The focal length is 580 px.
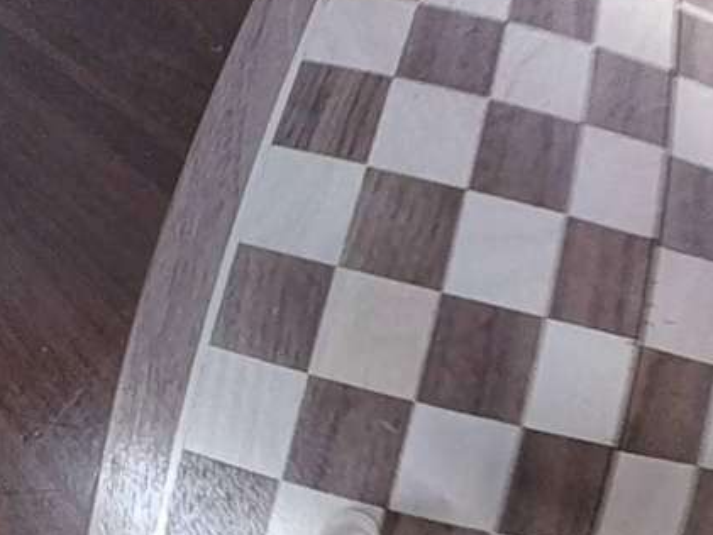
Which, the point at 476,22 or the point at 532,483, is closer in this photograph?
the point at 532,483

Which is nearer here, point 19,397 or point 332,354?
point 332,354

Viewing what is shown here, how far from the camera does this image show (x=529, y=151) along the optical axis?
0.16 meters

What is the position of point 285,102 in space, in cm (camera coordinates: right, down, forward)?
(-2.2, -5.1, 17.1)

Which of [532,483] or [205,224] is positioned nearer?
[532,483]

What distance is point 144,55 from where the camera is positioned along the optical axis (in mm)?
208

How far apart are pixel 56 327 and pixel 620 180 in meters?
0.20

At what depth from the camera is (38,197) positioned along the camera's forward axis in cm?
20.0

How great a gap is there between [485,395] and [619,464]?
0.04m

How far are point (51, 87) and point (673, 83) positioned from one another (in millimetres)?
236

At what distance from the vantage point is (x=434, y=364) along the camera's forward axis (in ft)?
0.50

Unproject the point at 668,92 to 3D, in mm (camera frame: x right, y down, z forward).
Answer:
(100, -59, 162)

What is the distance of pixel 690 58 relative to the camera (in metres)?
0.16

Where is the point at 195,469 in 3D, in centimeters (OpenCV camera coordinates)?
(-4.6, 5.6, 15.2)

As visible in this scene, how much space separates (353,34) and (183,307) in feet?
0.33

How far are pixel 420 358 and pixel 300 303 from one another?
0.119ft

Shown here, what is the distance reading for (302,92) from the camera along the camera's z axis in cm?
17.2

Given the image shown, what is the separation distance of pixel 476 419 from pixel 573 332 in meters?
0.04

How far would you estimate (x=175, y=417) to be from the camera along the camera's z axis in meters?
0.15

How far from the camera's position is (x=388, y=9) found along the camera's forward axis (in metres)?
0.18

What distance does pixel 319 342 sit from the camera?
0.16 metres
